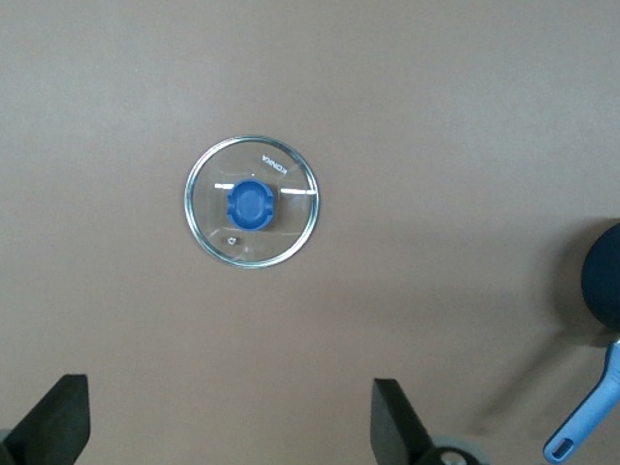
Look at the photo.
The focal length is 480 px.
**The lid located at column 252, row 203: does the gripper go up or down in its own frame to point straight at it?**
up

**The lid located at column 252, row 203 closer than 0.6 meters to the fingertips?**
yes

